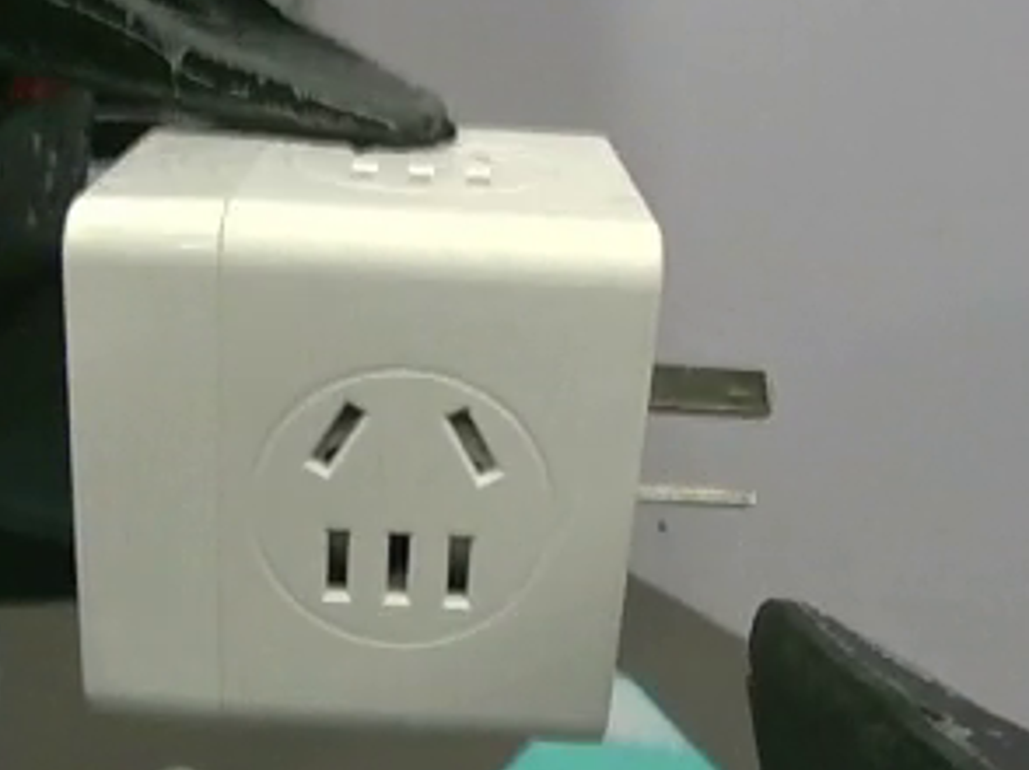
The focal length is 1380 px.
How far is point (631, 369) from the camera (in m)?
0.136
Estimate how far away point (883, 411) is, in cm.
70.4
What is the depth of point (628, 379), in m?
0.136
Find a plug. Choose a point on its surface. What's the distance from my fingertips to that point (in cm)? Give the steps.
Where the fingertips would meet: at (371, 631), depth ≈ 14.9 cm
Plug: at (362, 372), depth ≈ 13.7 cm
Forward = object depth − fingertip depth = 13.7 − 14.9 = -1.2 cm
Right of the fingertips ≈ -0.1 cm
Down from the fingertips ≈ -2.7 cm
Total distance = √(forward² + right² + down²) = √((-1.2)² + (-0.1)² + (-2.7)²) = 3.0 cm
